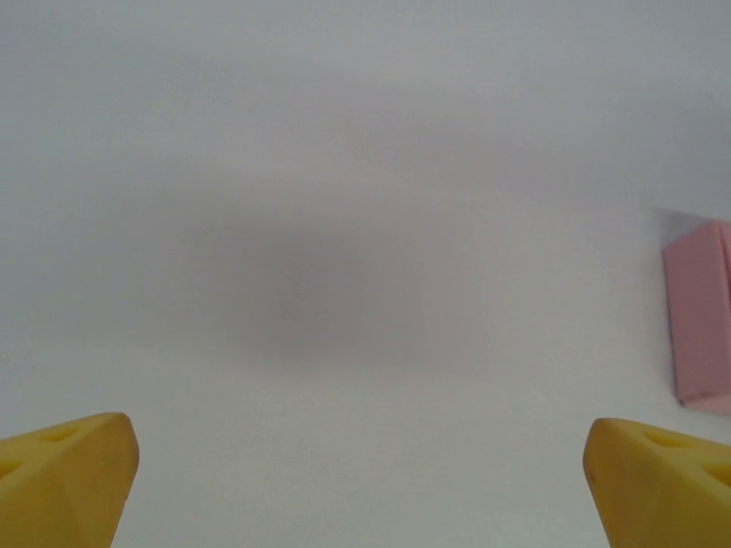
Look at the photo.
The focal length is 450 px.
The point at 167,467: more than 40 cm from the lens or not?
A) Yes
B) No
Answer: B) No
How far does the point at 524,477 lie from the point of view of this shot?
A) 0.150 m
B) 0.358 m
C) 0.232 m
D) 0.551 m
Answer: C) 0.232 m
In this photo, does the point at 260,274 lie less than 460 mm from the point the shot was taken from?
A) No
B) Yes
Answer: B) Yes
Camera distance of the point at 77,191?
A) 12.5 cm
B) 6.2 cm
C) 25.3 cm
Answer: C) 25.3 cm
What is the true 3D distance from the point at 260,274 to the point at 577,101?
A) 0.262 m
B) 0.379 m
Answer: A) 0.262 m
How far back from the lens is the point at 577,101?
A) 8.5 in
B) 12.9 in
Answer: B) 12.9 in
